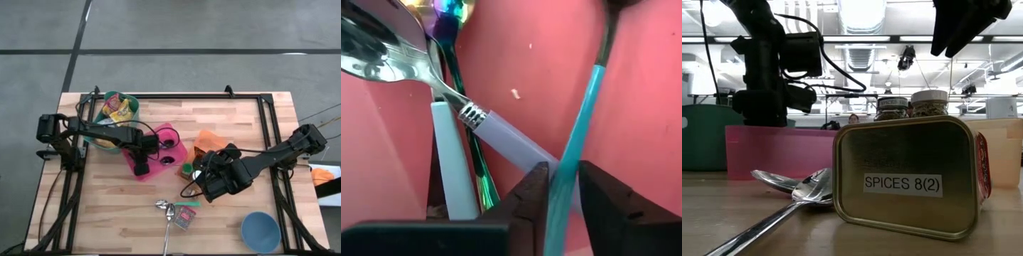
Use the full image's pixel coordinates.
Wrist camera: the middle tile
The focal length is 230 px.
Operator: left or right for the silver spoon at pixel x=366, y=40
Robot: Left.
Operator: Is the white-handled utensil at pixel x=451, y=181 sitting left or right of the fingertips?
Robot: Left.
